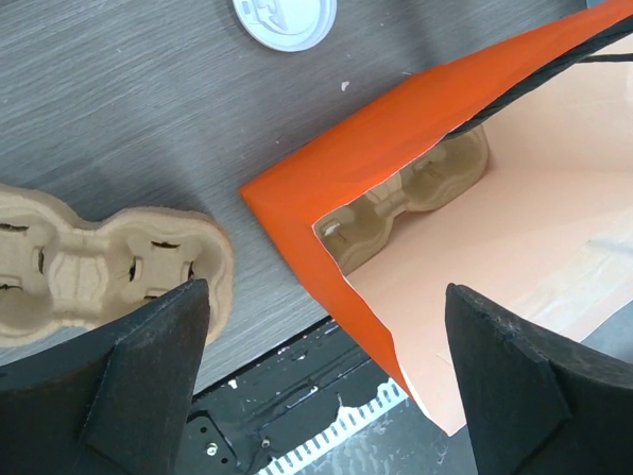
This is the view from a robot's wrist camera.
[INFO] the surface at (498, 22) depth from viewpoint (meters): 0.459
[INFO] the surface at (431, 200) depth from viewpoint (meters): 0.419
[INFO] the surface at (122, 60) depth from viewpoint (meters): 0.374
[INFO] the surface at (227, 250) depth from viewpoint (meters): 0.347
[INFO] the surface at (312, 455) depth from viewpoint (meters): 0.479
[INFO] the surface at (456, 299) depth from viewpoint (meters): 0.134
